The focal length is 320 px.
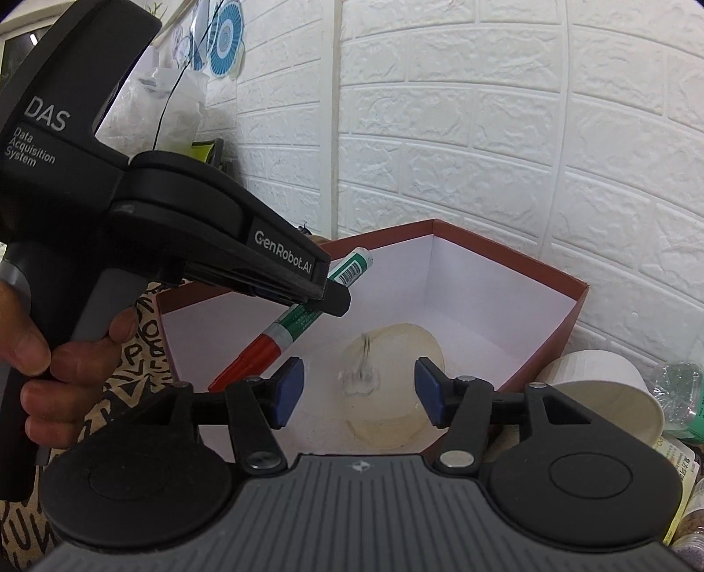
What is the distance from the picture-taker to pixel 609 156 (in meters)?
0.223

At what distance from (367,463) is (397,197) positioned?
403 millimetres

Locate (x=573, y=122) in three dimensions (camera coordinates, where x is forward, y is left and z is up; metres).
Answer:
(0.237, -0.202, 0.155)

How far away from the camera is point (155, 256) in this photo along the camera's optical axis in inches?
3.42

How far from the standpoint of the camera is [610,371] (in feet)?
0.464

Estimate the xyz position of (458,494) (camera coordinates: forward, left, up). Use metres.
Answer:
(0.047, -0.017, -0.036)

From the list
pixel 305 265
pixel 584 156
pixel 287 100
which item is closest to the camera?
pixel 305 265

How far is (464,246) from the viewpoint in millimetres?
324

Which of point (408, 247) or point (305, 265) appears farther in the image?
point (408, 247)

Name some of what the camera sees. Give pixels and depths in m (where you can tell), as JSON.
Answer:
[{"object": "box", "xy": [519, 269], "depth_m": 0.280}, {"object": "white paper cup", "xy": [603, 396], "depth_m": 0.144}, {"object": "pale translucent disc", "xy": [391, 383]}]

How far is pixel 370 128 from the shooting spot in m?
0.418

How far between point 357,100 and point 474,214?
0.769 ft

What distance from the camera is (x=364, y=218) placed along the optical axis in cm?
48.5

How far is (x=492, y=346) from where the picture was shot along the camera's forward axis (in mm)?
325

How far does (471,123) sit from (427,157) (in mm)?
73

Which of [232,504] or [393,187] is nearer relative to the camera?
[232,504]

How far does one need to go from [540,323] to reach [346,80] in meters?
0.410

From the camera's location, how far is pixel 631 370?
0.143 m
